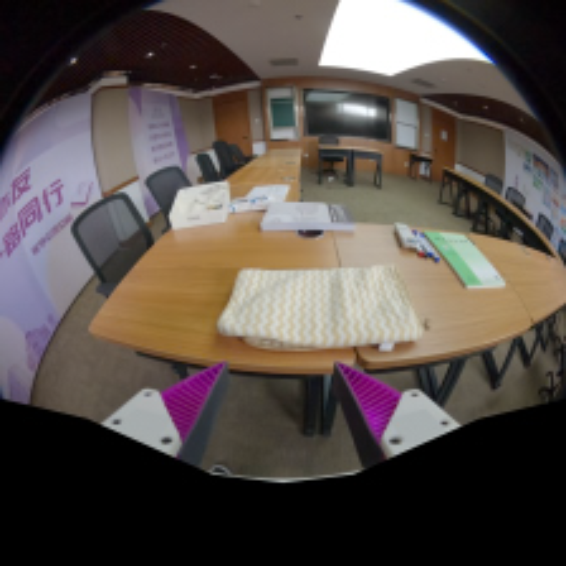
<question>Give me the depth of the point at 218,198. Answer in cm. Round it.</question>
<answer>The point at 218,198 sits about 76 cm away.</answer>
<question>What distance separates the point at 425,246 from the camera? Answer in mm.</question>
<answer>Around 530 mm.</answer>
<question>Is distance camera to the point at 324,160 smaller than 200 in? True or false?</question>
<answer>true</answer>
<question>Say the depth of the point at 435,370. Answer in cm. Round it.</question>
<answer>It's roughly 96 cm from the lens.</answer>
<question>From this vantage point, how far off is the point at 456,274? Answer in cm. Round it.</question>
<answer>44 cm, roughly.</answer>
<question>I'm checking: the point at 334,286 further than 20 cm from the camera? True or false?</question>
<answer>true</answer>
